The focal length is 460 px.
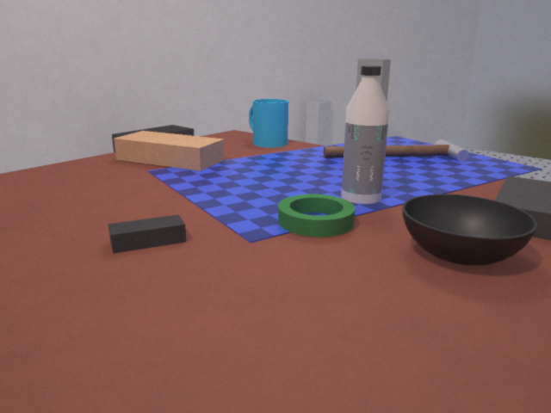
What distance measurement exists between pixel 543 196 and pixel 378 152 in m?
0.242

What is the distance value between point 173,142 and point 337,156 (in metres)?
0.351

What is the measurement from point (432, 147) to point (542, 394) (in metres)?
0.754

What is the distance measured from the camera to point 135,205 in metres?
0.723

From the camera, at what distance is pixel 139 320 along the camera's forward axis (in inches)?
16.80

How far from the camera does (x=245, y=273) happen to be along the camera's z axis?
516mm

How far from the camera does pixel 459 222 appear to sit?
614 mm

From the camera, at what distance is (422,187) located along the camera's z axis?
821mm

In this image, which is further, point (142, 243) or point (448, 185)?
point (448, 185)

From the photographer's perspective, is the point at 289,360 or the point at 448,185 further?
the point at 448,185

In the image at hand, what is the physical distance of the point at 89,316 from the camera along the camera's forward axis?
43.3 centimetres

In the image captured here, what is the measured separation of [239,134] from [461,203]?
30.17 inches

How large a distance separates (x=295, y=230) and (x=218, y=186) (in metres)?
0.246

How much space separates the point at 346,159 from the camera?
2.394 ft

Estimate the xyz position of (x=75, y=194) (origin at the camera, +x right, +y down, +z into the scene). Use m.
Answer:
(-0.335, -0.021, 0.772)

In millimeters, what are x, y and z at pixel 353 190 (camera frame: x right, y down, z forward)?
(124, -25, 732)

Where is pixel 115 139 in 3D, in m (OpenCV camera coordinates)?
(-0.335, -0.140, 0.967)

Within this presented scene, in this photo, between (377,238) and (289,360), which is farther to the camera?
(377,238)

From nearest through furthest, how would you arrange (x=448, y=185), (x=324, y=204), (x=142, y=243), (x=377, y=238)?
1. (x=142, y=243)
2. (x=377, y=238)
3. (x=324, y=204)
4. (x=448, y=185)

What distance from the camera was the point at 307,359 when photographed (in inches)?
14.85

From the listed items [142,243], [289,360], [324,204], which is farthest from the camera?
[324,204]

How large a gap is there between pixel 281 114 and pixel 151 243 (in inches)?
24.34

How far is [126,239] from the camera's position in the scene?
56.0 cm
